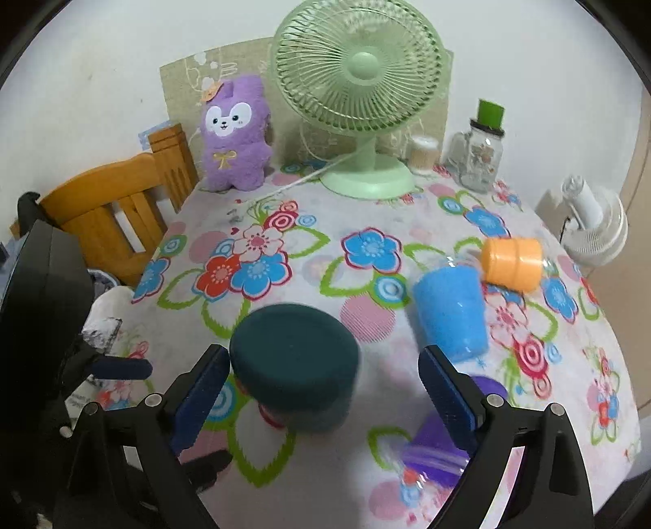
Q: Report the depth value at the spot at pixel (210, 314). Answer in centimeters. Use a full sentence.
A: From the lens, the spot at pixel (210, 314) is about 25.1 cm away.
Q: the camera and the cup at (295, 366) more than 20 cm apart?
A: no
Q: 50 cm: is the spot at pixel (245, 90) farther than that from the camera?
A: no
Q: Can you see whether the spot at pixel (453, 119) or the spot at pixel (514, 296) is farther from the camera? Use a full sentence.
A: Of the pair the spot at pixel (453, 119) and the spot at pixel (514, 296), the one farther out is the spot at pixel (453, 119).
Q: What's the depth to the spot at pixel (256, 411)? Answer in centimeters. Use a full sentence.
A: In camera coordinates, the spot at pixel (256, 411) has a depth of 18.3 cm.
